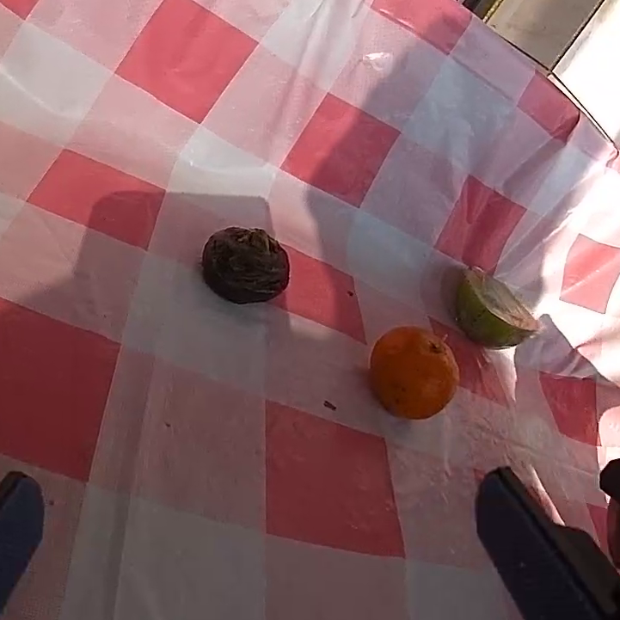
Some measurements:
Operator: How much jaw opening does the shrivelled fruit at (246,265) require? Roughly is fine.
Robot: 4 centimetres
Operator: What's the 3D distance the cut fruit at (494,319) to the shrivelled fruit at (246,265)? Roughly is fine.
Robot: 17 centimetres
Operator: Estimate how far from the lens the shrivelled fruit at (246,265) is. Roughly is fine.
Robot: 22 centimetres
Operator: What is the depth value of the cut fruit at (494,319)? Roughly is fine.
Robot: 30 centimetres
